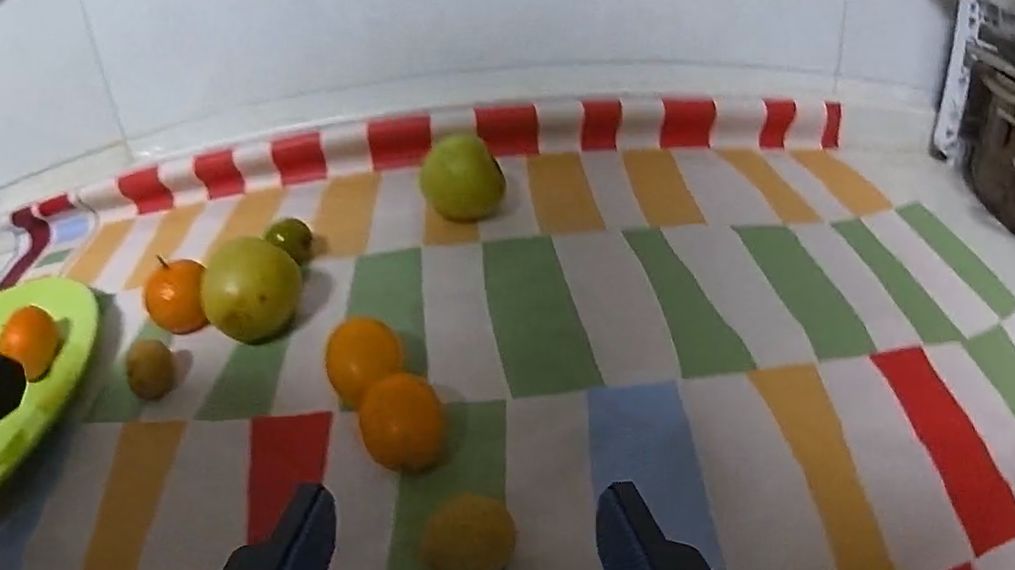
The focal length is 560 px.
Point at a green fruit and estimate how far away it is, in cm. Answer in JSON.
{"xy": [461, 176], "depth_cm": 29.9}
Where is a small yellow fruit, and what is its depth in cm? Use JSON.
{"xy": [468, 538], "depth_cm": 15.6}
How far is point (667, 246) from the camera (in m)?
0.288
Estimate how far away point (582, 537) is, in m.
0.173
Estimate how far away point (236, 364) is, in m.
0.253
